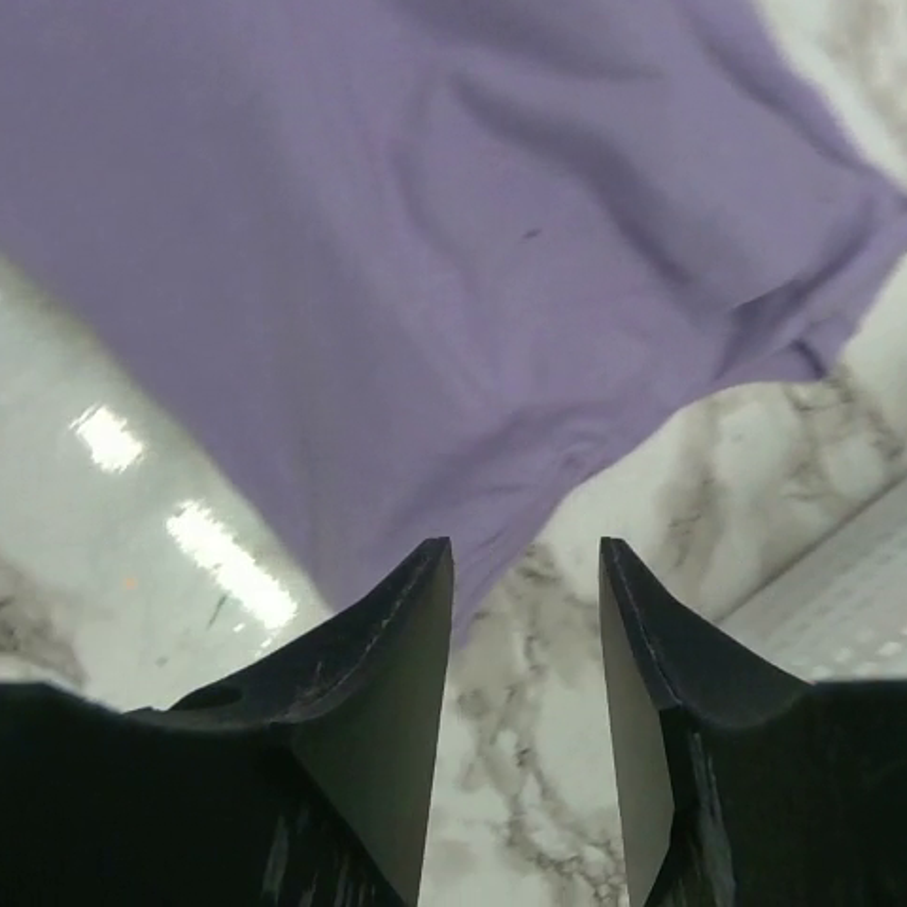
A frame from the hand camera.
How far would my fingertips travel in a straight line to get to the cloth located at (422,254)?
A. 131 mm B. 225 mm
A. 131 mm
